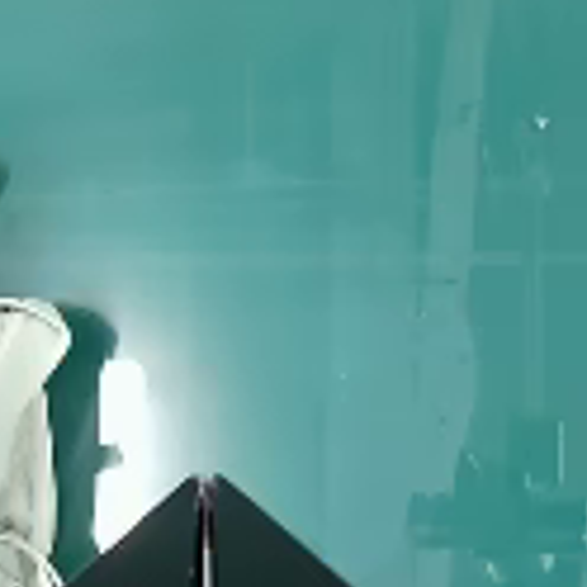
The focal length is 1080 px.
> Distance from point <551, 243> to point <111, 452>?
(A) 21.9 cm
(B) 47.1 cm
A
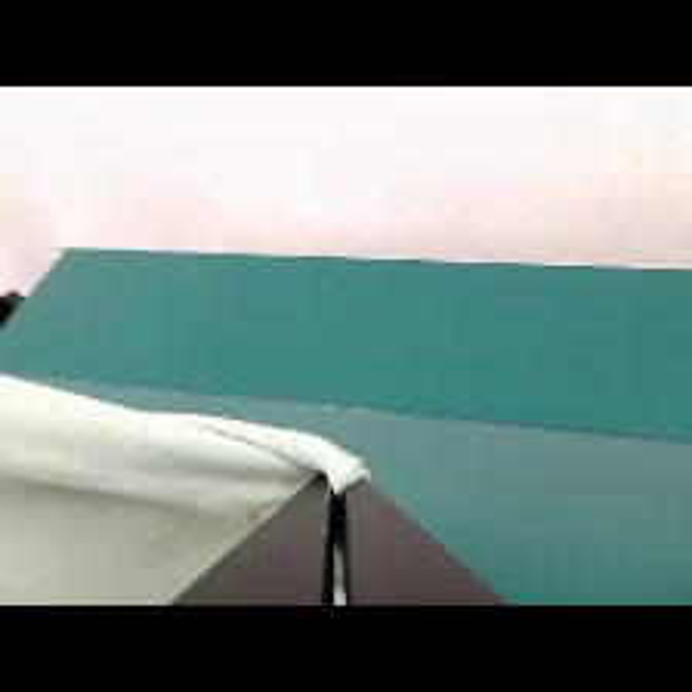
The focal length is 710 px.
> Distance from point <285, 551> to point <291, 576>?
0.8 cm
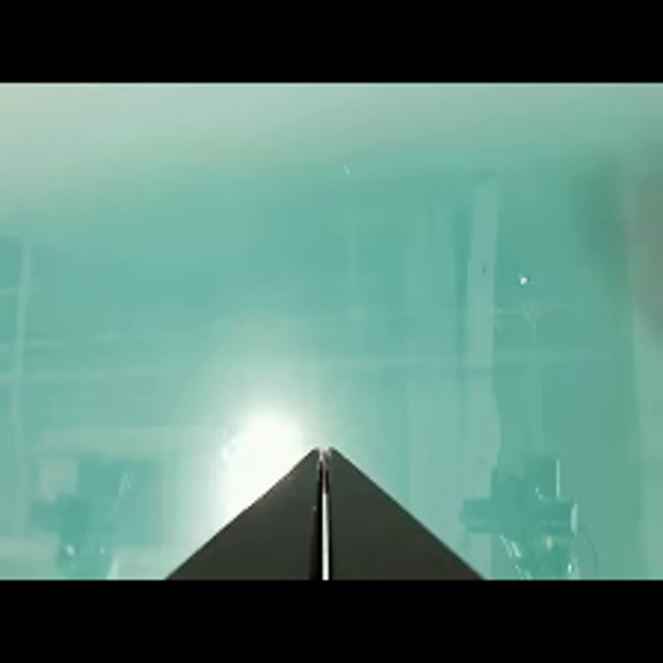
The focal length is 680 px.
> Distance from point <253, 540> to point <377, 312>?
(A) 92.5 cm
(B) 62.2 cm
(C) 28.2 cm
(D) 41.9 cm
D
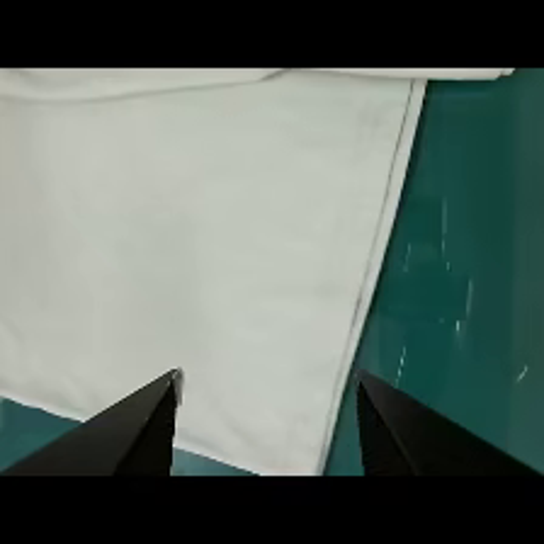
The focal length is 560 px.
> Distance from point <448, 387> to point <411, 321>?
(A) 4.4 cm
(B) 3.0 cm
A
